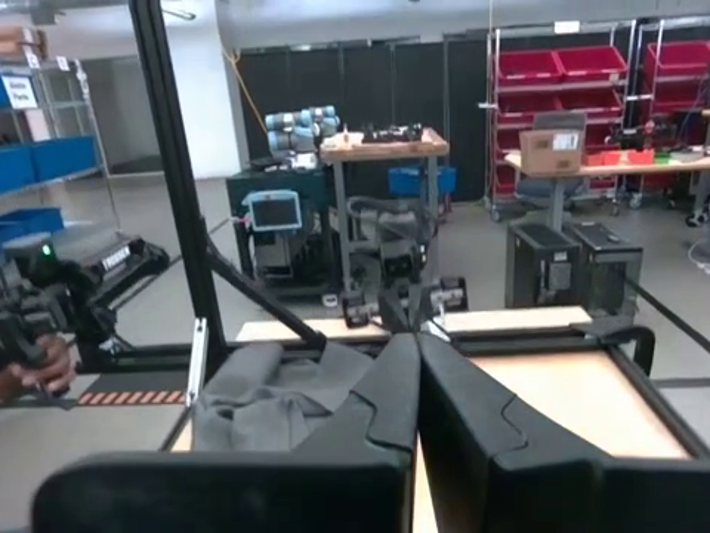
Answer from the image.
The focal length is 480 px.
farther one between the towel at [277, 400] and pixel [403, 191]:
Pixel [403, 191].
farther object (pixel [537, 227] | pixel [77, 99]):
Pixel [77, 99].
nearer of pixel [25, 51] and pixel [311, 219]:
Pixel [311, 219].
